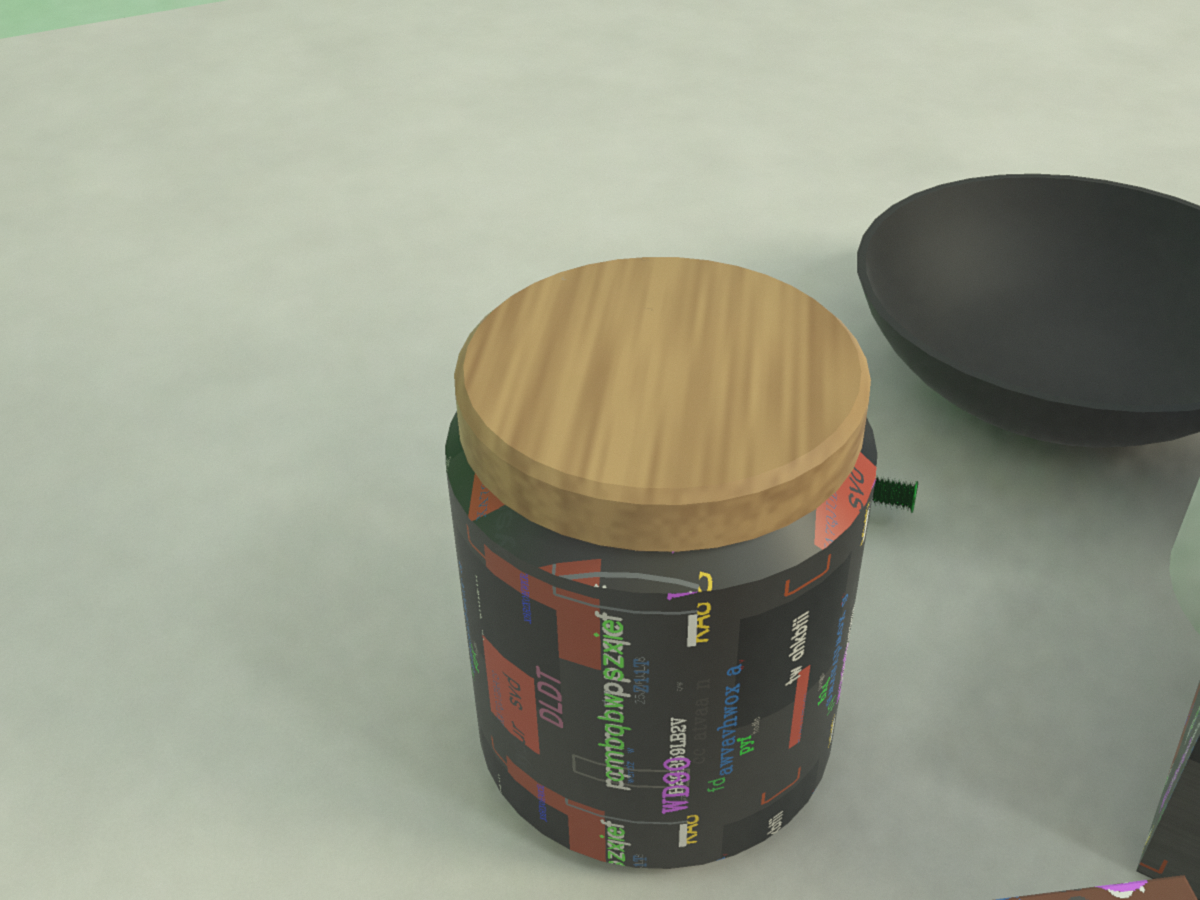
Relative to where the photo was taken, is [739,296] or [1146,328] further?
[1146,328]

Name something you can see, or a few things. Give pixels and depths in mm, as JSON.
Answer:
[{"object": "bowl", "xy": [1045, 304], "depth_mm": 451}]

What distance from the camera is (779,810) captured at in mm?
277

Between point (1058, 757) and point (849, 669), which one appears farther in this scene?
point (849, 669)

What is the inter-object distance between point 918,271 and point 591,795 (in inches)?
9.97

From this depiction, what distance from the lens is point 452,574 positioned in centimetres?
35.6

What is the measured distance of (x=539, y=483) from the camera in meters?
0.217

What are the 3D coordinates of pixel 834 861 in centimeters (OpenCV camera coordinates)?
(5.4, 9.4, 28.3)

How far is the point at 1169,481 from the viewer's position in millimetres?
382

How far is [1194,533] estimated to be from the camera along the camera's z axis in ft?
1.095

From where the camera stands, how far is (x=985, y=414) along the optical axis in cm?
37.4

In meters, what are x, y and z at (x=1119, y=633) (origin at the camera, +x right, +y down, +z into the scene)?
(0.140, 0.050, 0.335)

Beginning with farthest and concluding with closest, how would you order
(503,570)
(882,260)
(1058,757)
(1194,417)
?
(882,260), (1194,417), (1058,757), (503,570)

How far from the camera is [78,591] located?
35.4cm

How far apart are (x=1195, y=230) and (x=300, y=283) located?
328 millimetres

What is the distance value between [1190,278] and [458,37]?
1.334 ft

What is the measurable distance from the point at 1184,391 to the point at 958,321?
3.07 inches

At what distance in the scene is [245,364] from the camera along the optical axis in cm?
43.9
